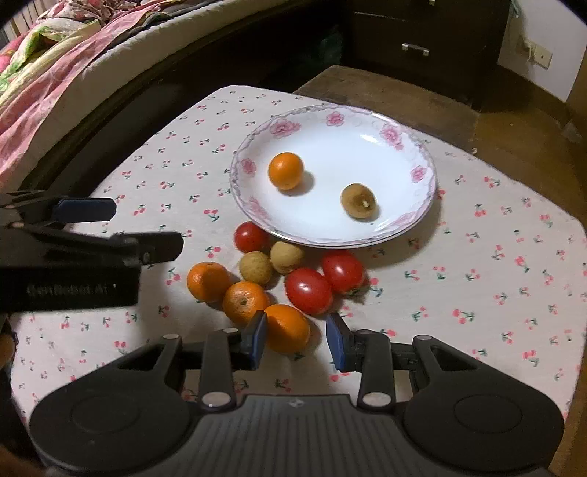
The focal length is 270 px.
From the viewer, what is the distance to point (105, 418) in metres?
0.04

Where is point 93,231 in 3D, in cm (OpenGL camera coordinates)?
(-24.4, 2.8, -26.3)

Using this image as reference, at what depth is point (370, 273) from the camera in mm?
212

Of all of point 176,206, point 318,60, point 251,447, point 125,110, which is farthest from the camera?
point 318,60

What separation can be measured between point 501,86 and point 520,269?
1231mm

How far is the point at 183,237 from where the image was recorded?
0.804ft

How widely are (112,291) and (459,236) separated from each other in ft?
0.85

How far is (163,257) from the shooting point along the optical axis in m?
0.15

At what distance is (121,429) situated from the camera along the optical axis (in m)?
0.04

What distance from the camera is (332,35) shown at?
693 mm

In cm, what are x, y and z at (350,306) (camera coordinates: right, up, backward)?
(4.2, -3.9, -20.1)

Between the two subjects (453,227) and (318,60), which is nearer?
(453,227)

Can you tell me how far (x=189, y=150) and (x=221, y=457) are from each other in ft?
1.12

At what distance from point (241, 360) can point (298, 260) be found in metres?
0.11

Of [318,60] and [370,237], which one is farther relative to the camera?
[318,60]

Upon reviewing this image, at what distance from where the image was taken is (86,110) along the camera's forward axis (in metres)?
0.25

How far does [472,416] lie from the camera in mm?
44

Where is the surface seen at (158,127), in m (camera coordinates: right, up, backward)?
(-0.226, 0.209, -0.374)

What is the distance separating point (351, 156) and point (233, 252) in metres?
0.15

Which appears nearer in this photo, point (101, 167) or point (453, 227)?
point (453, 227)

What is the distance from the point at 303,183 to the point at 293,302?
121mm

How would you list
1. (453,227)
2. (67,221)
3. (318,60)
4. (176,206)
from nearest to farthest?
(67,221), (453,227), (176,206), (318,60)

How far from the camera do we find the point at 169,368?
0.07 meters
